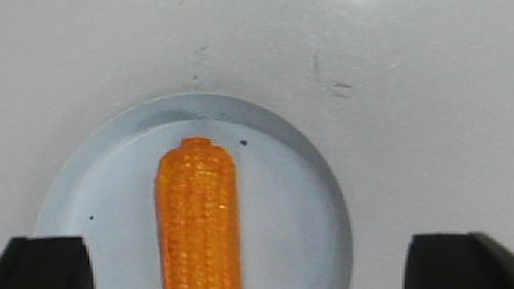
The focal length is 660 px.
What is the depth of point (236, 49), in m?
0.41
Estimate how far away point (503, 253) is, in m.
0.10
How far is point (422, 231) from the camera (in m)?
0.37
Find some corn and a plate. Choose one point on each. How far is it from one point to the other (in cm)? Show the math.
Corn: at (196, 182), depth ~ 35.0 cm
Plate: at (295, 227), depth ~ 38.0 cm
Offset across the image ~ 6.2 cm
Depth offset = 38.0 - 35.0 = 3.0 cm
Straight-line distance = sqrt(offset across the image**2 + depth offset**2) = sqrt(6.2**2 + 3.0**2) = 6.9 cm
